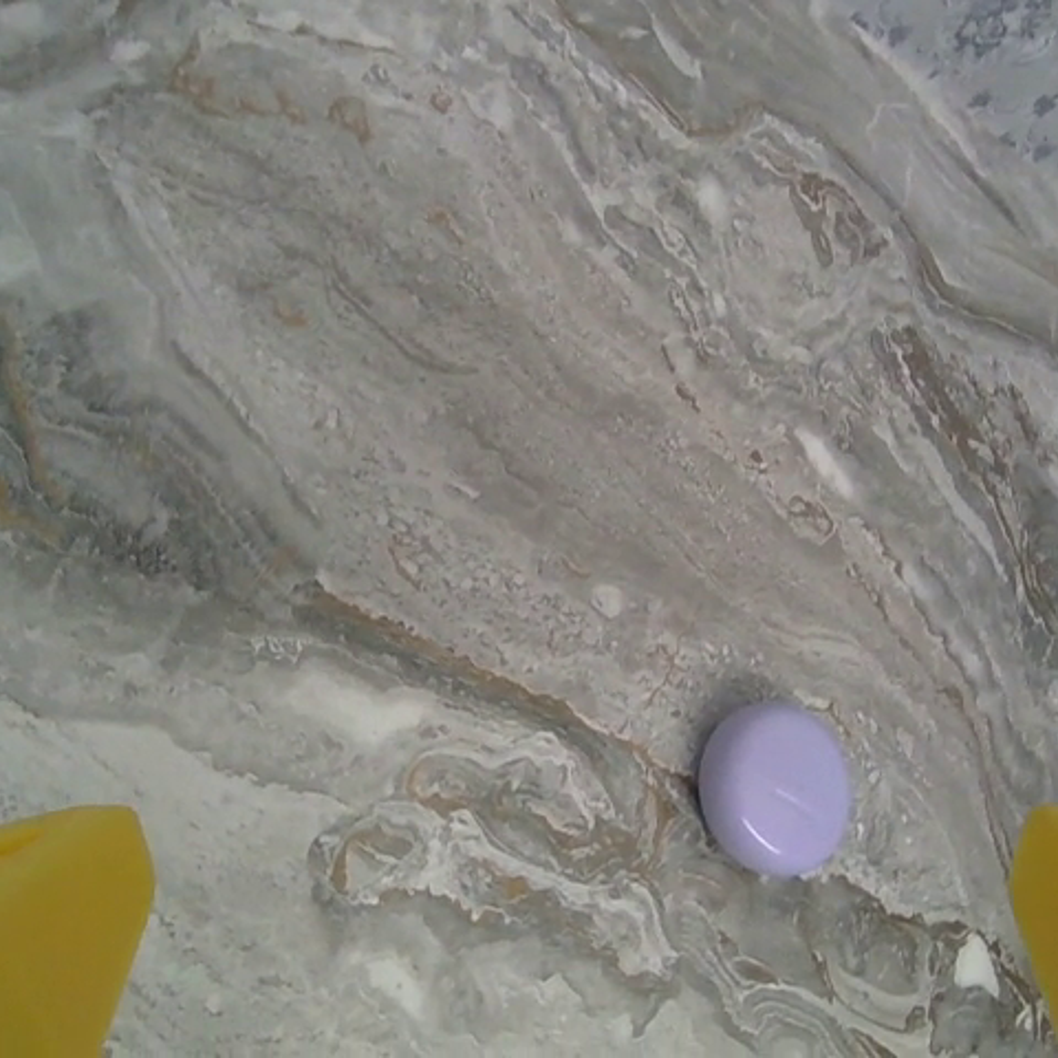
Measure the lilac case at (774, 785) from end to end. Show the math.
True span ≈ 4.9 cm
Endpoints: (774, 702), (774, 876)
Span in the image = 876 - 702 = 174 px
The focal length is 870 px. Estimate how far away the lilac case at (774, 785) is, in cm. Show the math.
Distance from the camera = focal length · true span / span in the image = 870 · 4.9 / 174 = 24.5 cm
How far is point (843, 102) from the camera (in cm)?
40.0
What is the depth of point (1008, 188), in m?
0.452
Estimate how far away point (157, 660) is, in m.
0.198
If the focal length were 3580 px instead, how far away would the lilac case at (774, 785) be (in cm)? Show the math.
Distance from the camera = focal length · true span / span in the image = 3580 · 4.9 / 174 = 100.8 cm
